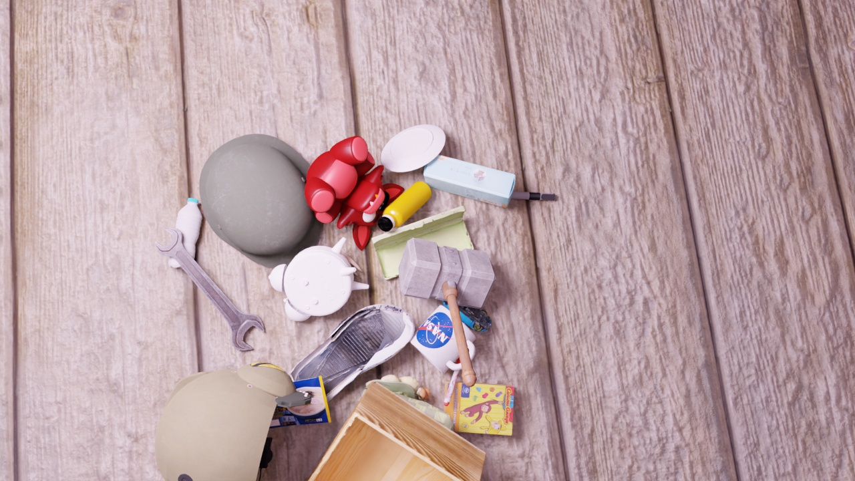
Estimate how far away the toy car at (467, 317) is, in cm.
117.8
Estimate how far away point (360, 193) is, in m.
1.081
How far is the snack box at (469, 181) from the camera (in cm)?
119.1
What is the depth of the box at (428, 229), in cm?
117.6
